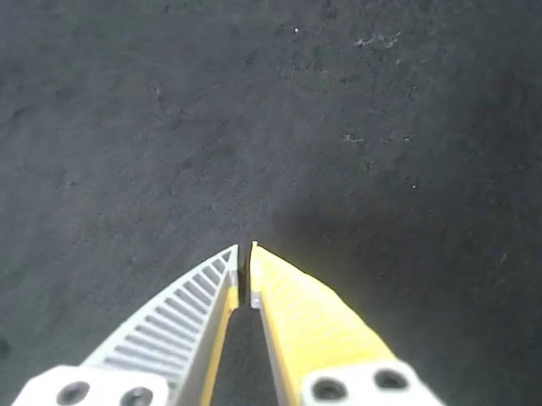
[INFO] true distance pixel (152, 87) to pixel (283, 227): 7.5 centimetres.
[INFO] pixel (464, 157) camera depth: 14.9 centimetres.
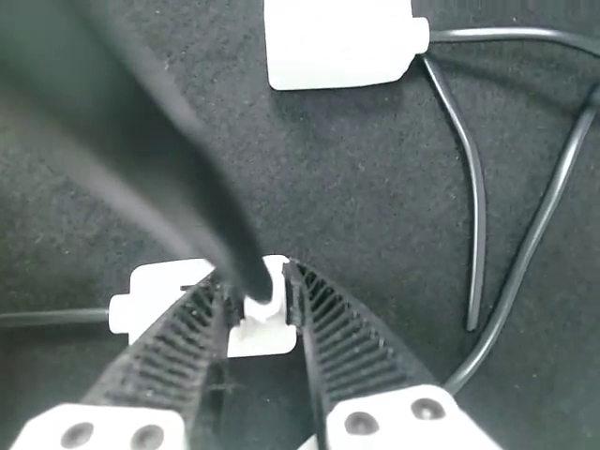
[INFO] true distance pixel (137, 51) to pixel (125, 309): 8.9 centimetres.
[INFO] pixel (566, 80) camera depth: 15.8 centimetres.
